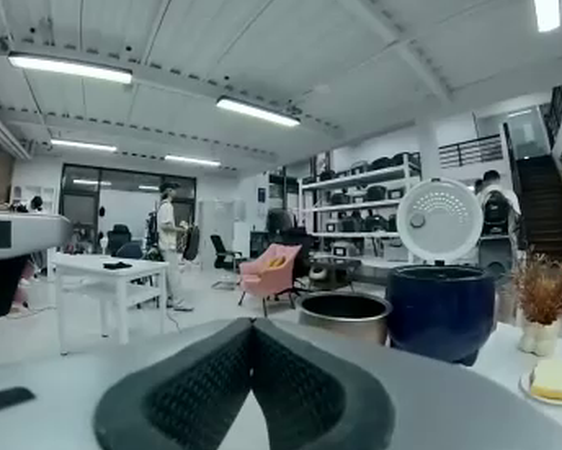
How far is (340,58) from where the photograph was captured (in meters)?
2.258

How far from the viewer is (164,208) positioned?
264.1 centimetres

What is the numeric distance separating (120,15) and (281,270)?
10.602 feet

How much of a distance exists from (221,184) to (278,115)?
3.439 metres

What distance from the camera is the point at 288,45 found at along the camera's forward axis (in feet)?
6.758

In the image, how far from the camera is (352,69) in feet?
7.963

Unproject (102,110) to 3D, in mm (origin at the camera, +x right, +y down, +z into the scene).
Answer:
(-2719, -1716, 2941)

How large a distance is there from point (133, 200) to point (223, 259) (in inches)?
100.53

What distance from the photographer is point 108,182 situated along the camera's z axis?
4.572 m

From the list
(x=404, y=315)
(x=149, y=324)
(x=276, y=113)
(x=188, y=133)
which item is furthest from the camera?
(x=188, y=133)

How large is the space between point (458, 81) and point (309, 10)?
2181mm

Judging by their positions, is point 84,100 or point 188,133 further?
point 188,133

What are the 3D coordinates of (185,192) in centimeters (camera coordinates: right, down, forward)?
(-227.0, -76.1, 553.8)

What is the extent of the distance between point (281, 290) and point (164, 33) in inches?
125.16

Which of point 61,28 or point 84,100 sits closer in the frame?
point 61,28

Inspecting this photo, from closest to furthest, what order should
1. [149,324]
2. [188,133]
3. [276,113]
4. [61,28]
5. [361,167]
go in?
[61,28] < [149,324] < [276,113] < [361,167] < [188,133]

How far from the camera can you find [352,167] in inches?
145.47

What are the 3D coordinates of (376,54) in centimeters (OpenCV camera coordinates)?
(102.1, -170.7, 212.3)

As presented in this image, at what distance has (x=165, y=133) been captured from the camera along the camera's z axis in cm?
401.8

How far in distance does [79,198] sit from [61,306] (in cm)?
392.9

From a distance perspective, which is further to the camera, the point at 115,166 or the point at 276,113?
the point at 115,166

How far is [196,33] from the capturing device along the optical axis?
5.902 ft

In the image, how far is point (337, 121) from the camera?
383.1cm
